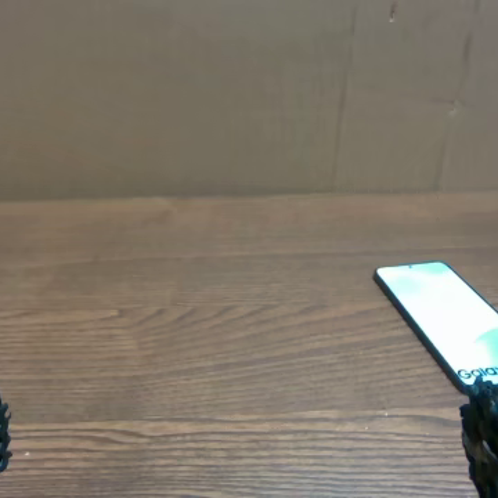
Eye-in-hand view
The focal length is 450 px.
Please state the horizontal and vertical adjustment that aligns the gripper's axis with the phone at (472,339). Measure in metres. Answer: right 0.195 m and down 0.143 m
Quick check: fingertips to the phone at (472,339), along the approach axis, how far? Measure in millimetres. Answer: 211 mm
